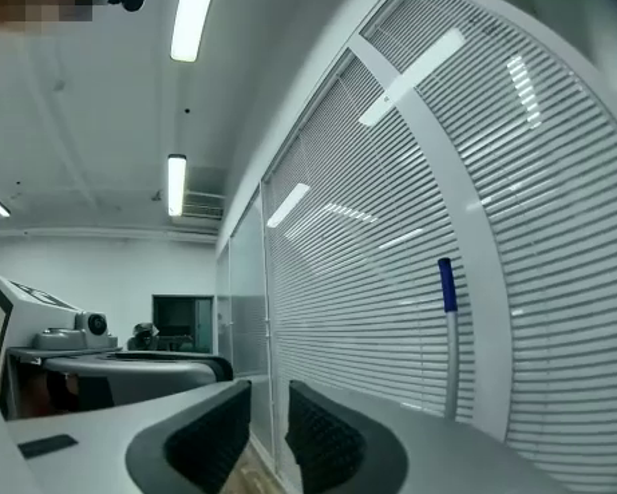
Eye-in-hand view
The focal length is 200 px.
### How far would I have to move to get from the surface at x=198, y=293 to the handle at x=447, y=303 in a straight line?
392.5 centimeters.

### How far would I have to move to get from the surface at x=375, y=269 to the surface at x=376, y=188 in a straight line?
29.0 centimeters.

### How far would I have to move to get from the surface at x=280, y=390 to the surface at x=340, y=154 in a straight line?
138.4 centimeters.

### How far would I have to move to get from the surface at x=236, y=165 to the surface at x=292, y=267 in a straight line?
218.0 centimeters.

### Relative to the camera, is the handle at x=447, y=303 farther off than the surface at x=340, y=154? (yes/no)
No.

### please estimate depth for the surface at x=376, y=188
73.4 centimeters.

